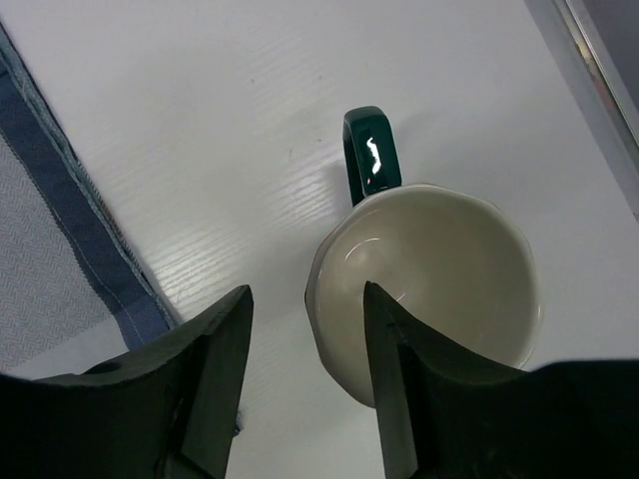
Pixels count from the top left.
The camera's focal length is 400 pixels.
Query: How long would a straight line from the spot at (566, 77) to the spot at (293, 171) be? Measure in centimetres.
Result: Approx. 18.8 centimetres.
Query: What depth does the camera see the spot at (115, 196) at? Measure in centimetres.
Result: Approx. 23.6 centimetres.
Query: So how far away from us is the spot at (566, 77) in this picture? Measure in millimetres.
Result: Approx. 254 millimetres.
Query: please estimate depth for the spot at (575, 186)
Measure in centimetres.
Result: Approx. 25.4 centimetres.
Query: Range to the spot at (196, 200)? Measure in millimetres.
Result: Approx. 240 millimetres.
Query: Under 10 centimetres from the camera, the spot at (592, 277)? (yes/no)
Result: No.
